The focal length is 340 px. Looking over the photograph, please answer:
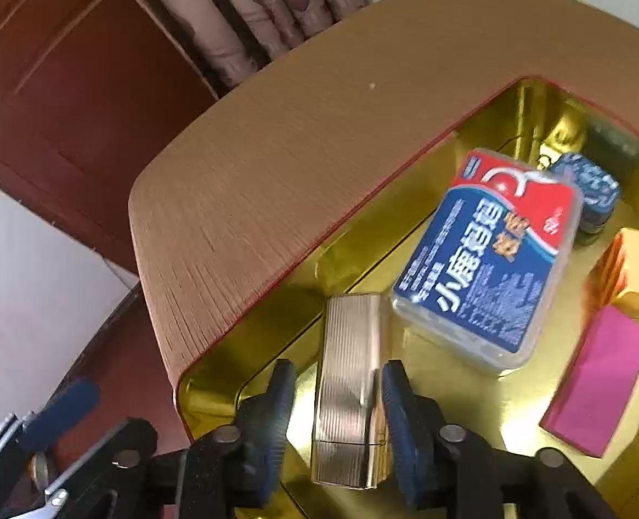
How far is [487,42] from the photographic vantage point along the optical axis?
24.1 cm

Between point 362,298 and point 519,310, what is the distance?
6.2cm

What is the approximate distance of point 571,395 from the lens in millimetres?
100

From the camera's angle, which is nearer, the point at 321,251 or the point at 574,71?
the point at 321,251

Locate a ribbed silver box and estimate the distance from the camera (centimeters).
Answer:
(348,389), 11.9 centimeters

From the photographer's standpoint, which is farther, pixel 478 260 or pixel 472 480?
pixel 478 260

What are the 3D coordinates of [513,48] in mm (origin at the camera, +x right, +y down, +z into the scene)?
(171, -198, 226)

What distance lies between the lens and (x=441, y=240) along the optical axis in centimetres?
12.0

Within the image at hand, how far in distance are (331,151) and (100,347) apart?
1.553m

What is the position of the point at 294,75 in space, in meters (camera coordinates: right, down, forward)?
(-0.029, -0.193, 0.319)

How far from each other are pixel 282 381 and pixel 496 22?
0.381 meters

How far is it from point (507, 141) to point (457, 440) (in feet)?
0.553

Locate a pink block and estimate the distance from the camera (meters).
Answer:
[600,386], 0.096 meters

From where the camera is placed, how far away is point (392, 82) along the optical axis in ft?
0.833

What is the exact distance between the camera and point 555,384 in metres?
0.112

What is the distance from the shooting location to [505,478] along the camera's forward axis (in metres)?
0.060

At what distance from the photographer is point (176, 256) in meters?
0.259

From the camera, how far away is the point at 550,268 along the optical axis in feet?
0.326
